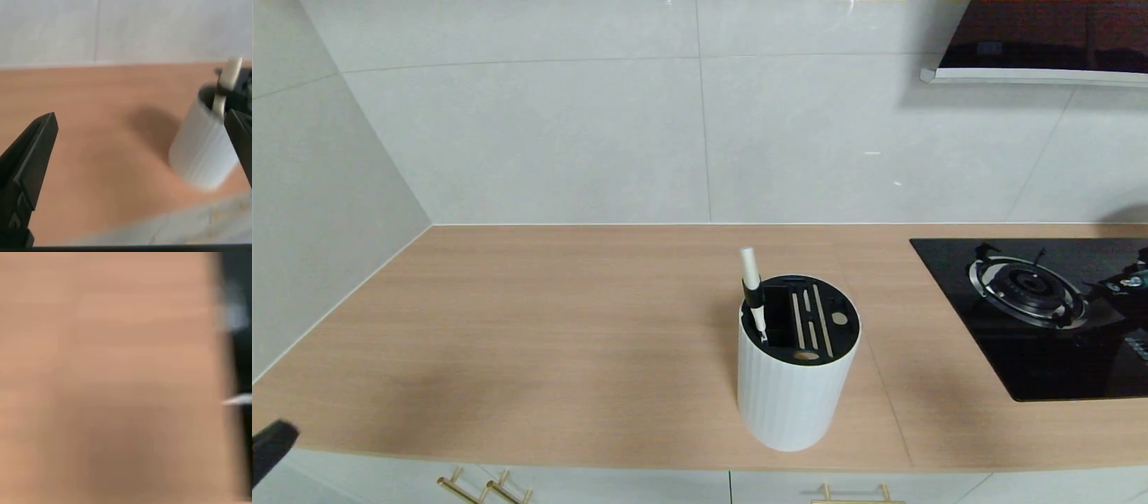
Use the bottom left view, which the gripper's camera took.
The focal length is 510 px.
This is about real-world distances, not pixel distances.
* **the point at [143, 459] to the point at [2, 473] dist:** 15 cm
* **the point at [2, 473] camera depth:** 54 cm
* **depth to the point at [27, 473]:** 54 cm
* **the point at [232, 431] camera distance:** 56 cm
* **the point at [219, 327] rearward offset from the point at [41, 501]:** 14 cm
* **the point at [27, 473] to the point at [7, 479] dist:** 2 cm
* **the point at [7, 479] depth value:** 53 cm
